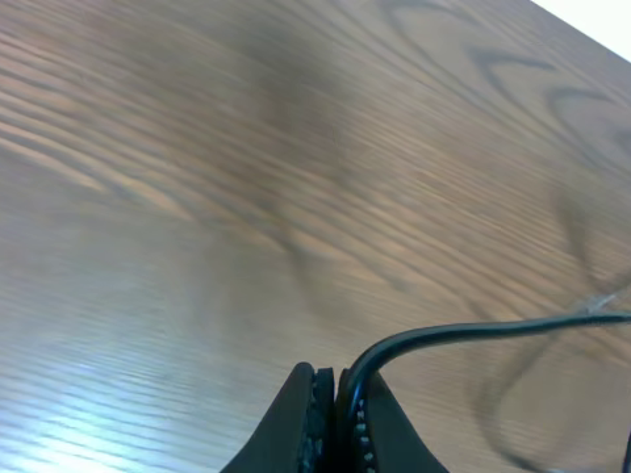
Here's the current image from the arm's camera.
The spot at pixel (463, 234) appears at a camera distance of 38.2cm.
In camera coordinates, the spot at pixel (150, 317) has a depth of 29.8cm.
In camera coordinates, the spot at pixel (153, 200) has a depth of 30.9cm.
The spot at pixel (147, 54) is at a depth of 32.2cm.
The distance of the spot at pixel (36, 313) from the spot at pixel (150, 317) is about 6.8cm.
